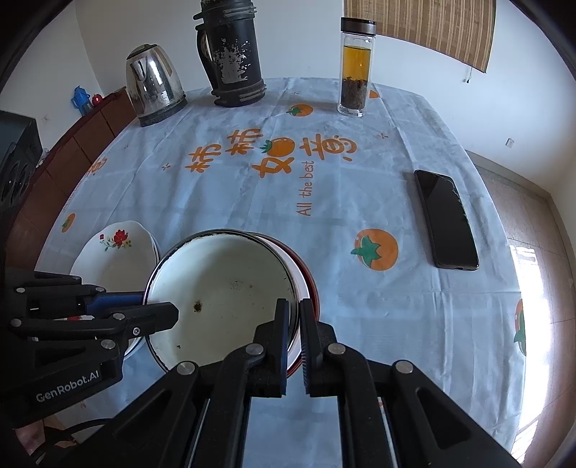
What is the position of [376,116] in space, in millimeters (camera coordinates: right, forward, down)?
(184, 390, -283)

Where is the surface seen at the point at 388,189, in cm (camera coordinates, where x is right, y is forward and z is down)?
(13.7, 27.9, -8.1)

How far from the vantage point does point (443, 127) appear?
37.7 centimetres

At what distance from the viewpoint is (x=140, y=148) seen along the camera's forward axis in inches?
15.70

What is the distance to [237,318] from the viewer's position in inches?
6.57

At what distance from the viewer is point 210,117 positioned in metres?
0.424

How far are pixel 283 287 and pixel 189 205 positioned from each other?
213 mm

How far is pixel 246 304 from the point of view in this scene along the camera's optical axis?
0.170m

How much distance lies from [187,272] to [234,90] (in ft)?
1.494

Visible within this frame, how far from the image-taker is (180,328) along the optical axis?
0.149m

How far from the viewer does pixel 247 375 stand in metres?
0.067

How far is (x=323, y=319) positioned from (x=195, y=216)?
0.672 feet

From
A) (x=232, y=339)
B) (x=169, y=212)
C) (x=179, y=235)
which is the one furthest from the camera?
(x=169, y=212)

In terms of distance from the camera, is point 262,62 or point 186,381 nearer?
point 186,381

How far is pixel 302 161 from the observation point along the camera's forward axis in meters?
0.313

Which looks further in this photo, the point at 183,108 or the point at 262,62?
the point at 262,62

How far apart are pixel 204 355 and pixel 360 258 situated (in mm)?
180

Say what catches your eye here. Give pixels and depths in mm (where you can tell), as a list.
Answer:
- red-rimmed bowl [309,277]
- table [360,187]: 283 mm
- phone [446,219]: 242 mm
